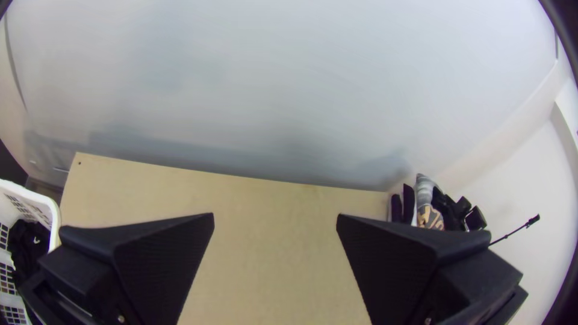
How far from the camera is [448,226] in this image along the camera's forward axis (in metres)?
0.491

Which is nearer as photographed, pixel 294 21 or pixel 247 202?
pixel 294 21

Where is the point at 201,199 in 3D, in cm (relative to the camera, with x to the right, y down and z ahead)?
(-15.0, 6.8, 40.5)

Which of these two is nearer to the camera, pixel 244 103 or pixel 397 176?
pixel 244 103

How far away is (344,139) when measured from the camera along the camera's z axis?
1.952ft

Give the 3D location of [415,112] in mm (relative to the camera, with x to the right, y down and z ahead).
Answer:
(420, -162, 502)

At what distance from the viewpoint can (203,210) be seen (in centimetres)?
39.4

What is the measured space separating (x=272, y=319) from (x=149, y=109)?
0.535 metres

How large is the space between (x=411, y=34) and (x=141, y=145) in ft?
2.416

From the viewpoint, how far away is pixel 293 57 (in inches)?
14.14

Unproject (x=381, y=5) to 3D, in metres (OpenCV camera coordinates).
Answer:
(0.192, -0.290, 0.250)

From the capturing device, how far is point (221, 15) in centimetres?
27.0

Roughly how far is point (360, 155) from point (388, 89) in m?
0.289

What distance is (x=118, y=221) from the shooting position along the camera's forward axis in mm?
305

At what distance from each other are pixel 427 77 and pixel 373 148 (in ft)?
1.039

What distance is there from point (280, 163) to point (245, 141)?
6.24 inches

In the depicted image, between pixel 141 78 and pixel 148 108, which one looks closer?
pixel 141 78

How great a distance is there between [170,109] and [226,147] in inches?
7.75

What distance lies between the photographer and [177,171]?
1.347ft

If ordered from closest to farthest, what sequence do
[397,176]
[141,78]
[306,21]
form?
[306,21], [141,78], [397,176]

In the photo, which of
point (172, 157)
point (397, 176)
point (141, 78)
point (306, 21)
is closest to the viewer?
point (306, 21)

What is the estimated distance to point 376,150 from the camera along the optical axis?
659mm

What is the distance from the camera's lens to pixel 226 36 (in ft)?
1.007
